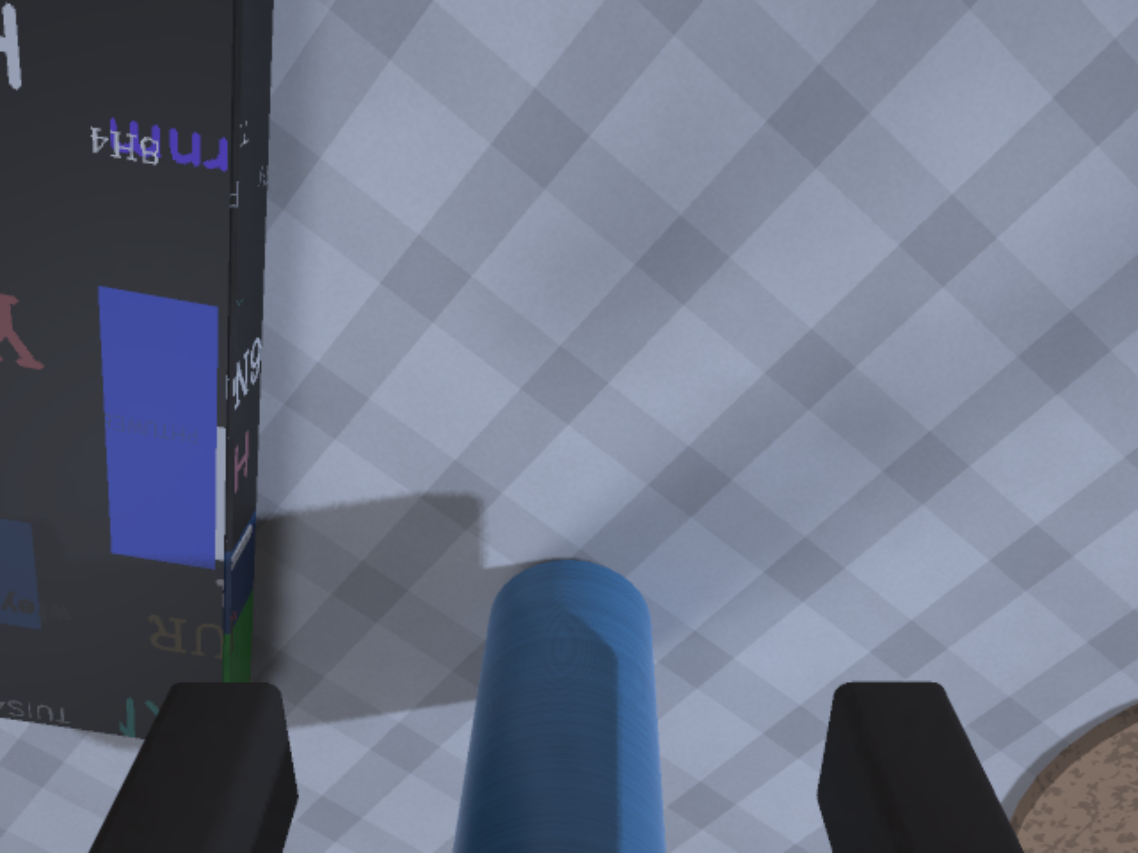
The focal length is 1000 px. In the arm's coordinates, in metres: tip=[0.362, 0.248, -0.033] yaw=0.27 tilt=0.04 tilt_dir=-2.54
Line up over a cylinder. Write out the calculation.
Cylinder: pixel (564, 720)
Going straight down, the gripper lands at: (571, 484)
Offset right in the image ≈ 0.000 m
Offset up in the image ≈ -0.016 m
Image right, in the arm's axes = (cos(yaw), sin(yaw)) = (cos(0.27), sin(0.27)) = (0.964, 0.267)
Image up, in the arm's axes = (-sin(yaw), cos(yaw)) = (-0.267, 0.964)
Move = offset right · image right + offset up · image up = 0.000 · (0.964, 0.267) + (-0.016) · (-0.267, 0.964) = (0.004, -0.015) m
Goal = tip + move = (0.362, 0.248) + (0.004, -0.015) = (0.366, 0.233) m
Length of the move = √(0.004² + (-0.015)²) = 0.016 m
Lined up before the move (within 0.02 m)? 0.016 < 0.02, so yes
